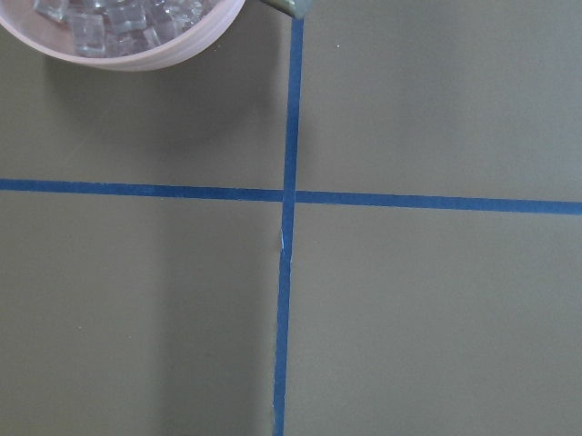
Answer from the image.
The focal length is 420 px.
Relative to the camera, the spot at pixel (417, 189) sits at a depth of 34 centimeters.
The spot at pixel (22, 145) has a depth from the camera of 37 centimeters.
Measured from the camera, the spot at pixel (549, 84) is 34 centimeters away.
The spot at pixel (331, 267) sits 35 centimeters from the camera.
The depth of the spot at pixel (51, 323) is 37 centimeters.
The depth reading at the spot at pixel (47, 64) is 36 centimeters.
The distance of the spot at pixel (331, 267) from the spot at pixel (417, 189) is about 10 centimeters.
